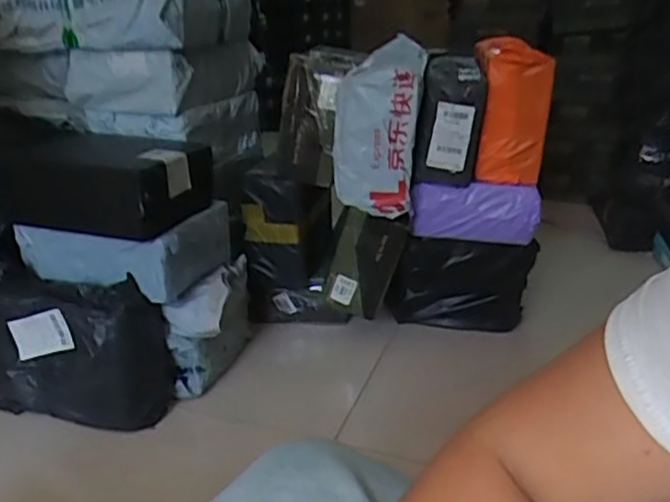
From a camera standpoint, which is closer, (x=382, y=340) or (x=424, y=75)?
(x=424, y=75)

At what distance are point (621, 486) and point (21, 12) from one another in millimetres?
1508

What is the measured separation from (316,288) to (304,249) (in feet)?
0.34

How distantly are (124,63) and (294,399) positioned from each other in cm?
81.7

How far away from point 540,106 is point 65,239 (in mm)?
965

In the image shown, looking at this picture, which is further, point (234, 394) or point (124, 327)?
point (234, 394)

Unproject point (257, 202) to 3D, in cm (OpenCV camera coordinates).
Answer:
(-17.1, -10.8, 149.7)

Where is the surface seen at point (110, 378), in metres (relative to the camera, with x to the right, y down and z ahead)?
(-0.401, 0.228, 1.203)

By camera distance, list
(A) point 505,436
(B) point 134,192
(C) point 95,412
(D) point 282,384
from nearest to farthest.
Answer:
(A) point 505,436
(B) point 134,192
(C) point 95,412
(D) point 282,384

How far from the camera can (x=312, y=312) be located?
1612 millimetres

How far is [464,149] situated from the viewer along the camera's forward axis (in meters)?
1.37

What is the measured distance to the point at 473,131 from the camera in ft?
4.49

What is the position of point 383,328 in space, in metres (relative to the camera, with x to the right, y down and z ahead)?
(0.121, 0.194, 1.682)

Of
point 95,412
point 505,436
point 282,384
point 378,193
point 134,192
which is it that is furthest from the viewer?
point 282,384

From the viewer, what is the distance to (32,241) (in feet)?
4.12

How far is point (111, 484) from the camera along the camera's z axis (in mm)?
1206

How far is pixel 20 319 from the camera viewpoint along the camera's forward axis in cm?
122.6

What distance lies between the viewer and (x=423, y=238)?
4.695 feet

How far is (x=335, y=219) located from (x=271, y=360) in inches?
14.01

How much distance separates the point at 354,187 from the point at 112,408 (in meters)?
0.62

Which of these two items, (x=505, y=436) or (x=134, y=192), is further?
(x=134, y=192)

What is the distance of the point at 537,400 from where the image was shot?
13.02 inches

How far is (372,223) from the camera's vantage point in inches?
55.12
